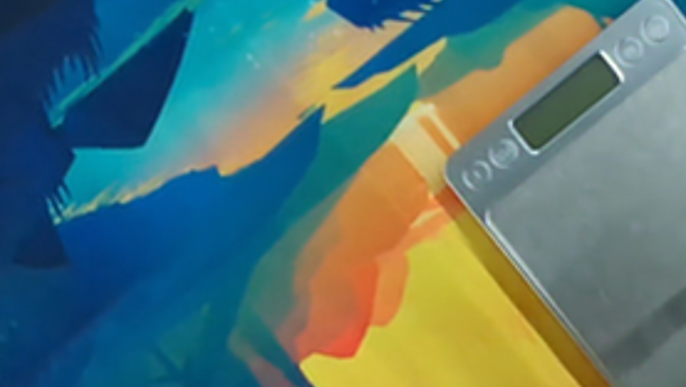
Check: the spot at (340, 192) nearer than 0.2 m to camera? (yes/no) no
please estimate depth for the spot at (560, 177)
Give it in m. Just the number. 0.413
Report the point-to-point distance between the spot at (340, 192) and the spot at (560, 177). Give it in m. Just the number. 0.084
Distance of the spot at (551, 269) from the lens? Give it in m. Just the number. 0.413
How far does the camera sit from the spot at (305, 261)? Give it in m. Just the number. 0.435
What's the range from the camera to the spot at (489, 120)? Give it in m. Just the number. 0.428
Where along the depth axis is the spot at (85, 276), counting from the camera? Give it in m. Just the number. 0.446
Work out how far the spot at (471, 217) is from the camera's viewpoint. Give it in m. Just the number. 0.424
